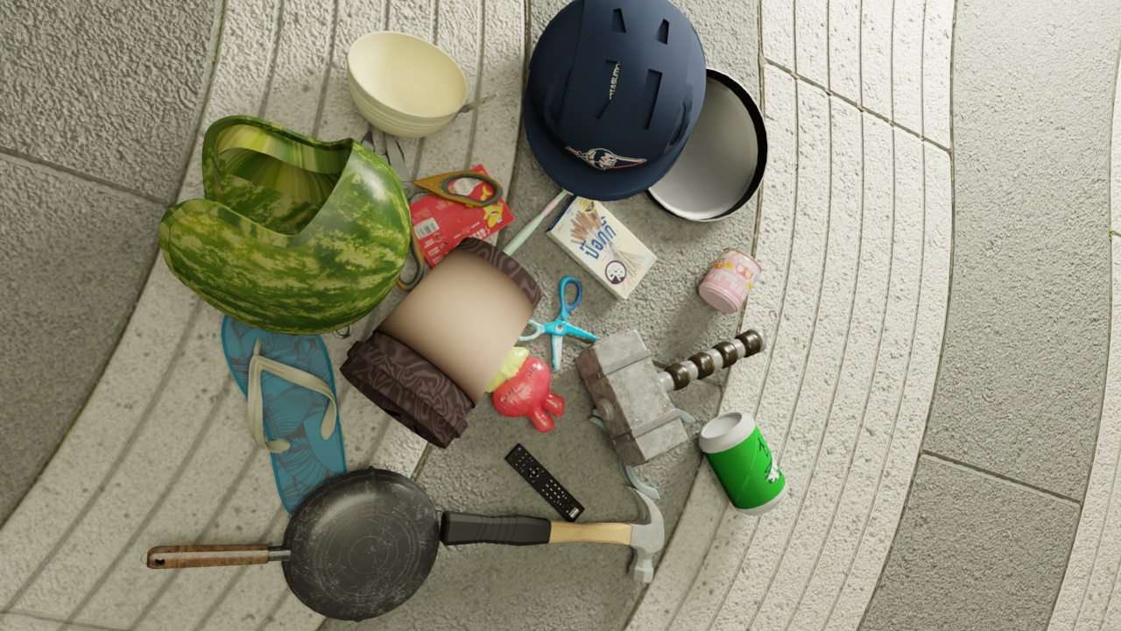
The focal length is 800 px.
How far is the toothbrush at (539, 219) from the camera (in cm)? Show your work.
Edges: (504, 253), (567, 190)
Actual size parallel to the image plane ≈ 12.3 cm
Size in pixels = √((567 − 504)² + (253 − 190)²) = 89 px
Depth = focal length × actual size ÷ size in pixels = 800 × 12.3 ÷ 89 = 110.6 cm
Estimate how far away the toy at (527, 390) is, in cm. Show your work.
Edges: (496, 374), (563, 414)
Actual size parallel to the image plane ≈ 10.6 cm
Size in pixels = √((563 − 496)² + (414 − 374)²) = 78 px
Depth = focal length × actual size ÷ size in pixels = 800 × 10.6 ÷ 78 = 108.7 cm
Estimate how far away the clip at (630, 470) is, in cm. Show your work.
Edges: (588, 420), (695, 420)
Actual size parallel to the image plane ≈ 15.7 cm
Size in pixels = 695 − 588 = 107 px
Depth = focal length × actual size ÷ size in pixels = 800 × 15.7 ÷ 107 = 117.4 cm
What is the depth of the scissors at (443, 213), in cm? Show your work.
Edges: (380, 131), (410, 291)
Actual size parallel to the image plane ≈ 21.0 cm
Size in pixels = √((410 − 380)² + (291 − 131)²) = 163 px
Depth = focal length × actual size ÷ size in pixels = 800 × 21.0 ÷ 163 = 103.1 cm
